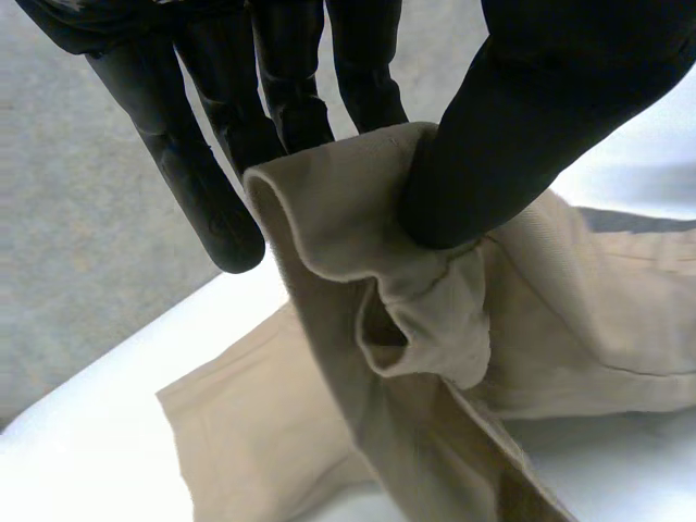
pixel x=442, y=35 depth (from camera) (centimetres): 90.2
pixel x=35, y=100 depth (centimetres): 60.3
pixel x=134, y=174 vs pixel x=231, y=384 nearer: pixel x=231, y=384
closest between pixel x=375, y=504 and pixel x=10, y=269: pixel x=375, y=504
